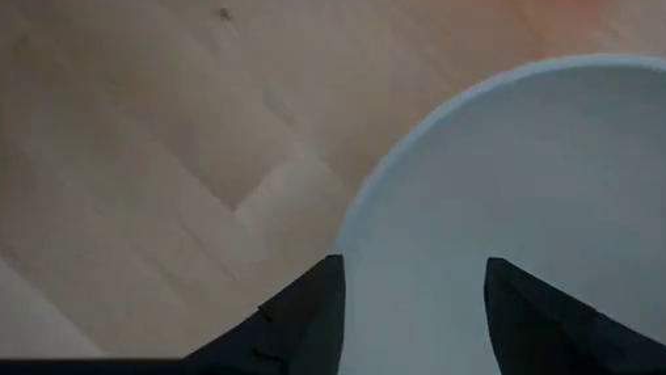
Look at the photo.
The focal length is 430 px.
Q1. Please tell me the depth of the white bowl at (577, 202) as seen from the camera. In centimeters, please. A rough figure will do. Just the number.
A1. 17

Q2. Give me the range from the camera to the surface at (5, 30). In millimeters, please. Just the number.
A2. 194

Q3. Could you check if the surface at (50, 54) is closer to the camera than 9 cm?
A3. Nope.

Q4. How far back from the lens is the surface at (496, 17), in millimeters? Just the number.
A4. 173

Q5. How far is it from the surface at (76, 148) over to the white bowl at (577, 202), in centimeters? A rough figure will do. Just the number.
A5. 21

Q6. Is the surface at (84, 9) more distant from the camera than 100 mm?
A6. Yep.

